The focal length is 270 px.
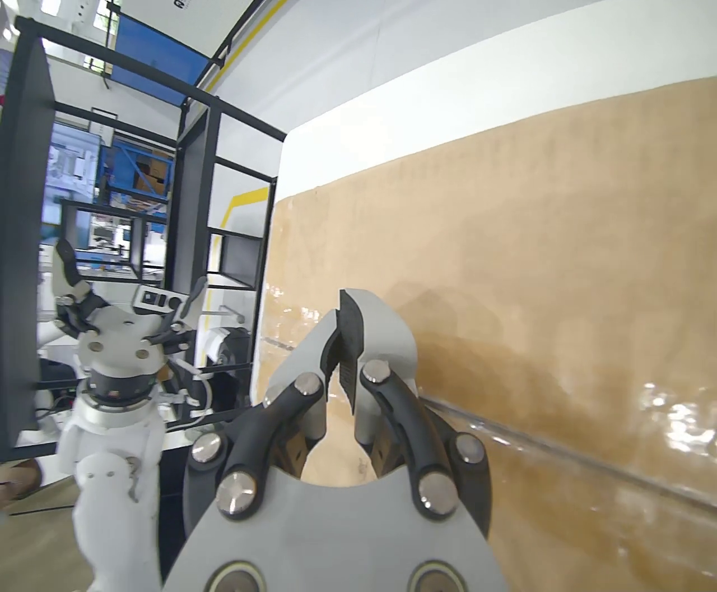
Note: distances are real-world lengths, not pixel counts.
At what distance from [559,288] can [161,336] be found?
1.005 feet

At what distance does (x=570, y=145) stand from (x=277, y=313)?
207 millimetres

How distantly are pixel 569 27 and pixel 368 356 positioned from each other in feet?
1.153

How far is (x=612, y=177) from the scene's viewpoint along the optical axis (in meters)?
0.083

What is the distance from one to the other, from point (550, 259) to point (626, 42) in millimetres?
262

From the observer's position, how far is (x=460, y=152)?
125mm

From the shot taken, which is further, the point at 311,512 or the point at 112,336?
the point at 112,336

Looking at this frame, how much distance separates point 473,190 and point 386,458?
4.29 inches

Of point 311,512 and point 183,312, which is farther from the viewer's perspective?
point 183,312

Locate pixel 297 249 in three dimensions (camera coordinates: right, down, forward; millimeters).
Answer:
(-44, -32, 210)

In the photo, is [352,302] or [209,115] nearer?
[352,302]

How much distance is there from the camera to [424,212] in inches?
5.24

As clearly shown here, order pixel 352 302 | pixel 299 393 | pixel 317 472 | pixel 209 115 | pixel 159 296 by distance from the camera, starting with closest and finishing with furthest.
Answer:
pixel 299 393 < pixel 352 302 < pixel 317 472 < pixel 159 296 < pixel 209 115

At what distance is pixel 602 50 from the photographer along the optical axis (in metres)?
0.200

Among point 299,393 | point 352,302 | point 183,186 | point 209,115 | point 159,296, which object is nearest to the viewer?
point 299,393

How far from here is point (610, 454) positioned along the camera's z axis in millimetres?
80

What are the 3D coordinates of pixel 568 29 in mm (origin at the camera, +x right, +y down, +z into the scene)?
(196, -240, 219)

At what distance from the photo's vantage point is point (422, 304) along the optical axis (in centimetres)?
13.0

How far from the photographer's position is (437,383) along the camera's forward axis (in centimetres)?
12.4

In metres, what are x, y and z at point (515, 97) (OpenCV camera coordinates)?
(0.158, -0.191, 0.252)

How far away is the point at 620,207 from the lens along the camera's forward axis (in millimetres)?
81

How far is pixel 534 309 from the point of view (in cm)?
9.7

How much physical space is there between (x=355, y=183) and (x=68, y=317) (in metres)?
0.274
